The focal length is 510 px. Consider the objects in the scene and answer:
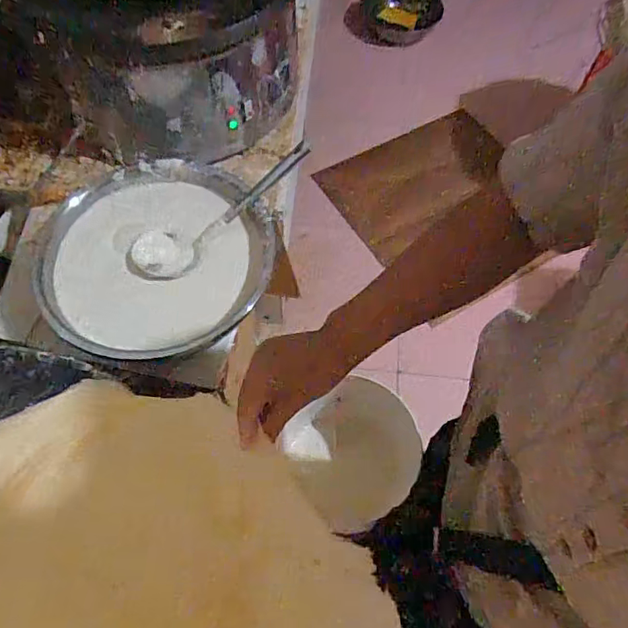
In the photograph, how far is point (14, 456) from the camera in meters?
0.550

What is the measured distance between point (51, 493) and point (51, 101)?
72.2 cm

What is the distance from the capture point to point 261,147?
109.0 cm

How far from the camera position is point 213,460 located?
23.40 inches

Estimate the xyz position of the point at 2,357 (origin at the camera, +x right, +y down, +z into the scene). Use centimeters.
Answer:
(-37.9, 5.3, 62.5)

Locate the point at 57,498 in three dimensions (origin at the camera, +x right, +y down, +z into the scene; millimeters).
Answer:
(-272, 196, 544)

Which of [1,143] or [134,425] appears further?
[1,143]

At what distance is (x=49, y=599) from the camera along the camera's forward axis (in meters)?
0.501

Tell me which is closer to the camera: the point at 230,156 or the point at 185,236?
the point at 185,236

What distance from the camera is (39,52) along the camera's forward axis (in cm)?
85.2

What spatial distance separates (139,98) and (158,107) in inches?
1.46

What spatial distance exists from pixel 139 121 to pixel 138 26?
19.3 centimetres

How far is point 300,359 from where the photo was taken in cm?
51.1

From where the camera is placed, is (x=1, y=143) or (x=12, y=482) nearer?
(x=12, y=482)

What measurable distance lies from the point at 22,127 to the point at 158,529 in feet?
2.646

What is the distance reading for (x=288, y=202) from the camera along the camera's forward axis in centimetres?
104.5

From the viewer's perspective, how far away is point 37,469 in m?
0.550

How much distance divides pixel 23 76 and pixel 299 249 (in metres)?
0.737

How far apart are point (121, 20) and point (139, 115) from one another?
18.1cm

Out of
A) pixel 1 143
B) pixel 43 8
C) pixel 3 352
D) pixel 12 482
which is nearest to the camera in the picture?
pixel 12 482

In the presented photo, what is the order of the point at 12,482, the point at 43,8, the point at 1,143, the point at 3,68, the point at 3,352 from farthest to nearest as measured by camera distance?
the point at 1,143 → the point at 3,68 → the point at 43,8 → the point at 3,352 → the point at 12,482

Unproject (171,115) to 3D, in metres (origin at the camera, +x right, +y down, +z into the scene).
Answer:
(-0.267, -0.370, 0.957)

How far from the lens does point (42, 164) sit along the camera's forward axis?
1.023m
